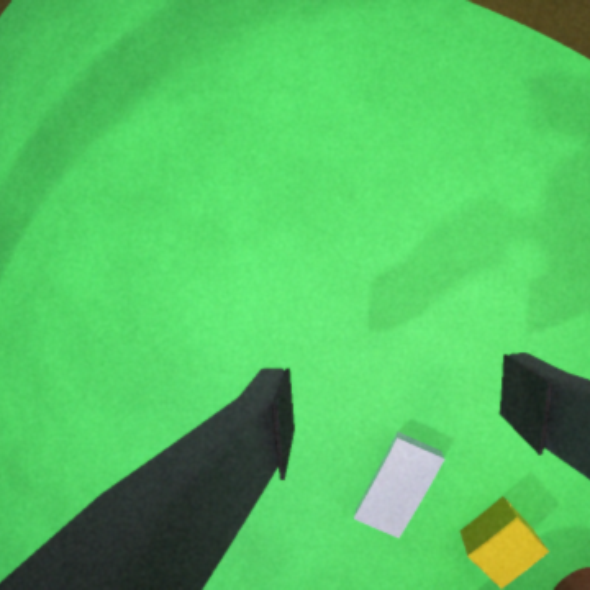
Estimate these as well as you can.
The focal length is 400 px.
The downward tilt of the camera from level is 75 degrees.
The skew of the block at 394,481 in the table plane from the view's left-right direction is 64 degrees.
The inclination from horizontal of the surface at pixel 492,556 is 0 degrees.
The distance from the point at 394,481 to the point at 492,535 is 57 millimeters.
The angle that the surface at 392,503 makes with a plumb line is 90 degrees.
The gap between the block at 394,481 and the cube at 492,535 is 32 millimeters.
